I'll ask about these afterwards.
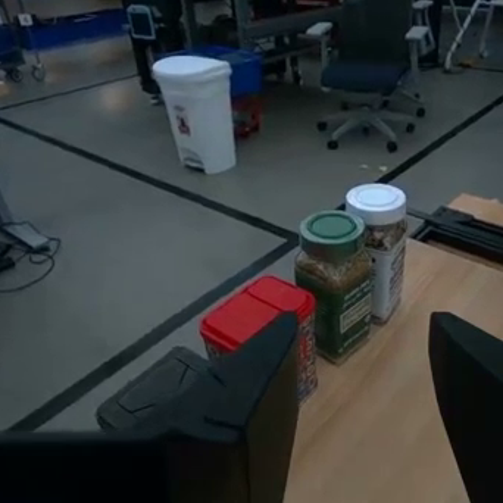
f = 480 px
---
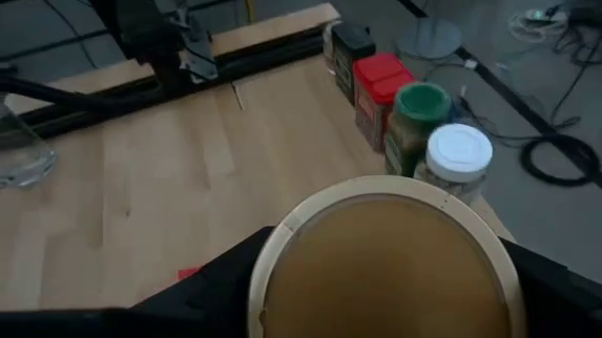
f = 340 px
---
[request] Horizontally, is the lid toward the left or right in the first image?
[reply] Right
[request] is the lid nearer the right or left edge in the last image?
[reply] Right
